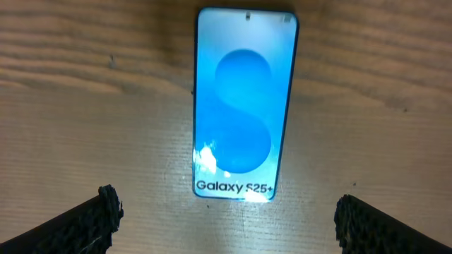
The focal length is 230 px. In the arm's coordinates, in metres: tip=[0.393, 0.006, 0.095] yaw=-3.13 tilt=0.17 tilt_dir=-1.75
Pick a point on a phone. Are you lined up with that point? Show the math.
Phone: pixel (245, 45)
Going straight down, the gripper lands at: (222, 134)
Offset right in the image ≈ 0.016 m
Offset up in the image ≈ 0.070 m
Image right, in the arm's axes = (cos(yaw), sin(yaw)) = (cos(-3.13), sin(-3.13)) = (-1.000, -0.012)
Image up, in the arm's axes = (-sin(yaw), cos(yaw)) = (0.012, -1.000)
Move = offset right × image right + offset up × image up = 0.016 × (-1.000, -0.012) + 0.070 × (0.012, -1.000) = (-0.015, -0.070) m
Goal = tip + move = (0.393, 0.006) + (-0.015, -0.070) = (0.378, -0.064) m
Distance to move = √((-0.015)² + (-0.070)²) = 0.072 m
Lined up (within 0.02 m)? 0.072 ≥ 0.02, so no
